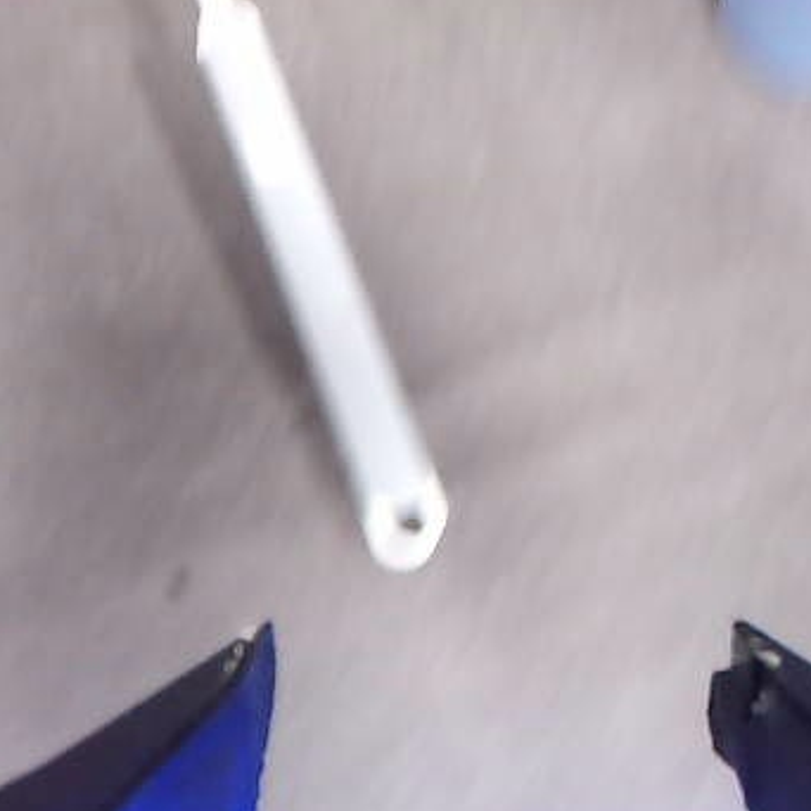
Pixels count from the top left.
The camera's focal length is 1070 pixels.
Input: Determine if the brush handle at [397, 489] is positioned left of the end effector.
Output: yes
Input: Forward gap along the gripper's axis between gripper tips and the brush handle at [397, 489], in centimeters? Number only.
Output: 16.8
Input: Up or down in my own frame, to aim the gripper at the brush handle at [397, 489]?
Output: down
